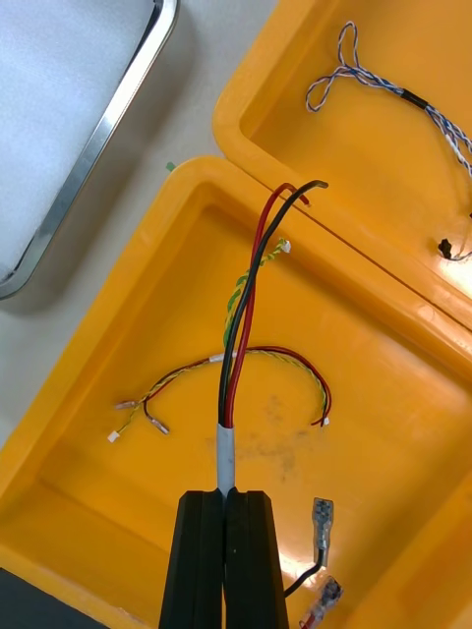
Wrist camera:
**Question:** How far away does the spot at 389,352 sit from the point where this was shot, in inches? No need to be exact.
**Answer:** 12

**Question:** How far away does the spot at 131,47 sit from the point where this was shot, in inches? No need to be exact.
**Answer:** 10

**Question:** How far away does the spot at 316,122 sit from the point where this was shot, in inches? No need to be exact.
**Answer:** 11

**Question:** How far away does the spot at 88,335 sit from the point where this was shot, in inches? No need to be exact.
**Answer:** 9

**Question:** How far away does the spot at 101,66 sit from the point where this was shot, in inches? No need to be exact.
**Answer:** 10

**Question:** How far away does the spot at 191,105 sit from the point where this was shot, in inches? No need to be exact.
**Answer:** 11

